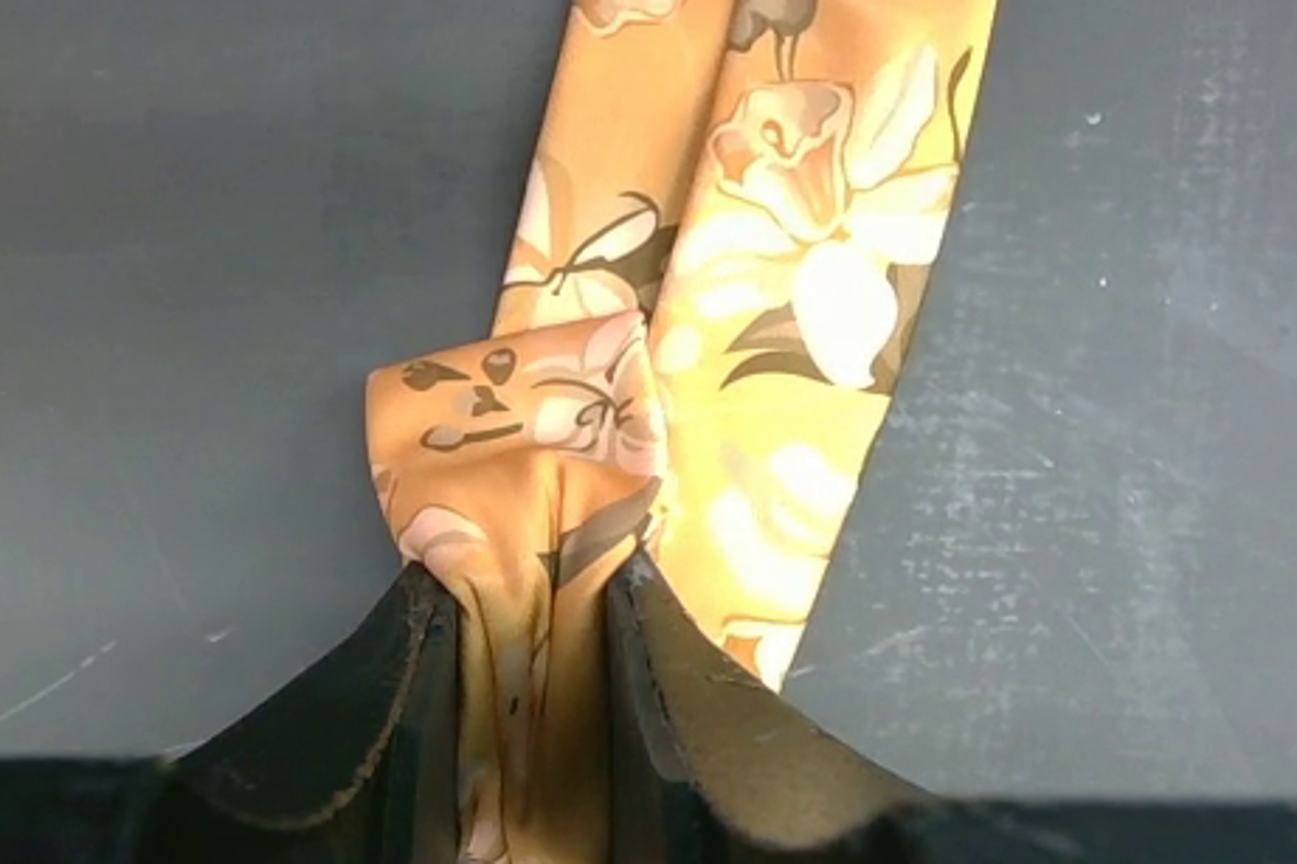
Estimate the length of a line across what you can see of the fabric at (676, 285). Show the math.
Physical size: about 5.4 cm
Edges: (518, 226), (897, 369)
Apparent size = sqrt((897 - 518)^2 + (369 - 226)^2) = 405 px
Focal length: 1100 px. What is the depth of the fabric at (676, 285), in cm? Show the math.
Distance from the camera = focal length * physical size / apparent size = 1100 * 5.4 / 405 = 14.7 cm
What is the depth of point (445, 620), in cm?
11.9
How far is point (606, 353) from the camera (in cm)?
14.1
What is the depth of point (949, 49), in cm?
14.0
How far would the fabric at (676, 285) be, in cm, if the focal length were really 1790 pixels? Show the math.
Distance from the camera = focal length * physical size / apparent size = 1790 * 5.4 / 405 = 23.9 cm
